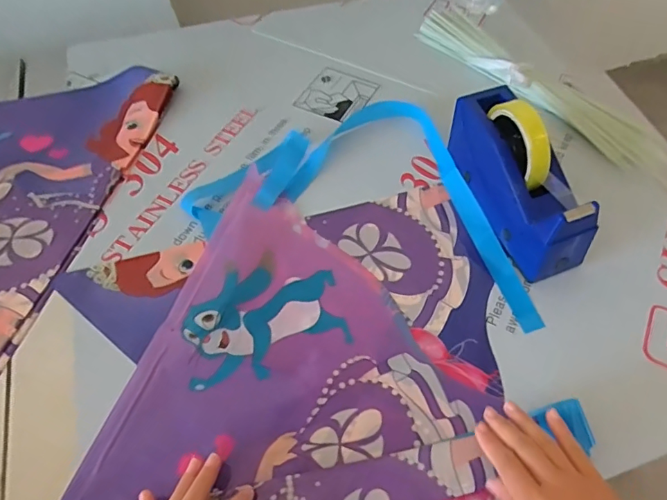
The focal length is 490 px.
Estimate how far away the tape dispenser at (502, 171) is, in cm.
52.3
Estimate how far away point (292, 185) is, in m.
0.565
